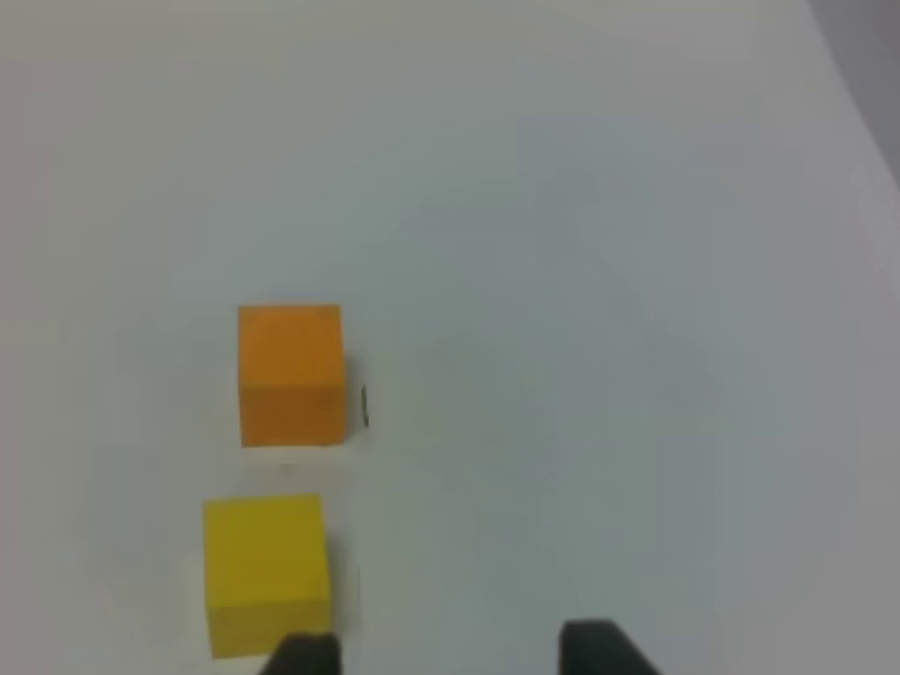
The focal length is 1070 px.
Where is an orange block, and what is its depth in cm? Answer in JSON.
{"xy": [290, 353], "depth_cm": 39.9}
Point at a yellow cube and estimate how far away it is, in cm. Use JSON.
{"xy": [267, 568], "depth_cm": 34.8}
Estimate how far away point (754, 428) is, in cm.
44.5
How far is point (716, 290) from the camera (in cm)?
49.4
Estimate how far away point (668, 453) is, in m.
0.433
